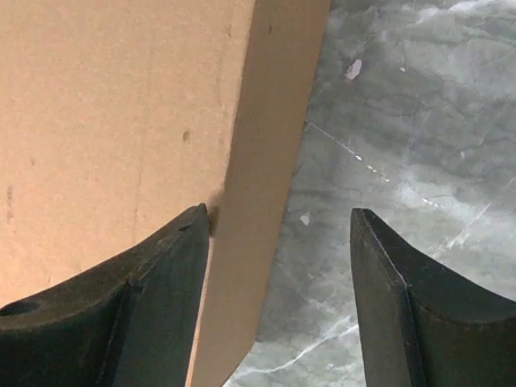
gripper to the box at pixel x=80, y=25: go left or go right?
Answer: Left.
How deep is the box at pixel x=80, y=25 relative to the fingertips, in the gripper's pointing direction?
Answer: About 47 mm.
